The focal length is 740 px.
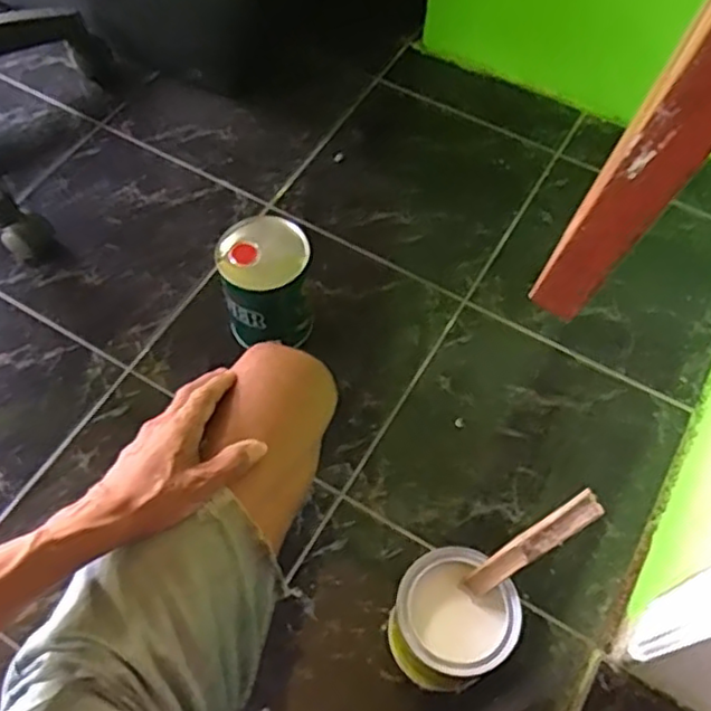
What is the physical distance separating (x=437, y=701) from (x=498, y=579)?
158 mm

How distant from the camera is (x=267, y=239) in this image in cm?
81.5

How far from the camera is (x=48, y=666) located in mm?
487

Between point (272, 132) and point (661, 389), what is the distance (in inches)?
24.61

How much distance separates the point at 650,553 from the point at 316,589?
1.161ft

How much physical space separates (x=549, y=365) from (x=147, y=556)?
0.544 meters

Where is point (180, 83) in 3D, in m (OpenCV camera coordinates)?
(-0.266, -0.414, 1.123)

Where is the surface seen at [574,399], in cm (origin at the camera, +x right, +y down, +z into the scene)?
(25.6, 5.2, 87.2)

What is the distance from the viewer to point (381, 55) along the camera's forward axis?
119.7cm

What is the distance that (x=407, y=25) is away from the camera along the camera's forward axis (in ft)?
3.822

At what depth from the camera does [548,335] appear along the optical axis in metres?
0.922

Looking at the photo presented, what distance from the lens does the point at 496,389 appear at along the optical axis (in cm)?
87.9

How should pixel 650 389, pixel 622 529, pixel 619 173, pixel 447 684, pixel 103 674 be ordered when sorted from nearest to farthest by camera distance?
1. pixel 619 173
2. pixel 103 674
3. pixel 447 684
4. pixel 622 529
5. pixel 650 389

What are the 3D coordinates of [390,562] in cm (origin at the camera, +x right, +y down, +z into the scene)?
(3.7, 21.7, 77.8)

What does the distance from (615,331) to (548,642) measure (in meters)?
0.386

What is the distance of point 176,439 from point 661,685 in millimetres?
517

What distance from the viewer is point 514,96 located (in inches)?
45.45

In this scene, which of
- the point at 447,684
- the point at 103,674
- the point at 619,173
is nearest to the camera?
the point at 619,173

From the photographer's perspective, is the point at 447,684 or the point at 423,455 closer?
the point at 447,684

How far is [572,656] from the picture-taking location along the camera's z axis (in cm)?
73.1

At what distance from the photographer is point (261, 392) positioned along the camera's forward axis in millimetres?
609

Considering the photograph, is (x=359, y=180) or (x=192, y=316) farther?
(x=359, y=180)

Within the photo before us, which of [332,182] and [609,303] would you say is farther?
[332,182]
